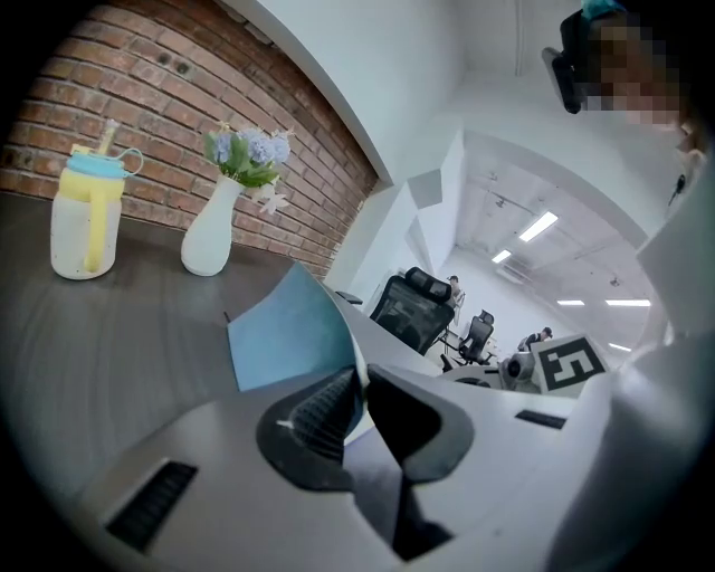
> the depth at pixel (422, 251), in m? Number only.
2.84
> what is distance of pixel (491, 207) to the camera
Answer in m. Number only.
3.06
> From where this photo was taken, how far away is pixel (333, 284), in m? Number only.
1.12
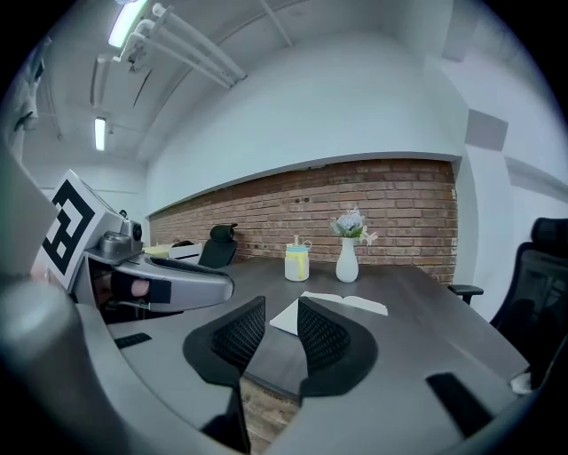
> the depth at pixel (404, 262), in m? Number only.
0.67
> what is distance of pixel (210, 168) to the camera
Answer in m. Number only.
1.25
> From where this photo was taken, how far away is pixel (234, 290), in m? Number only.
0.54
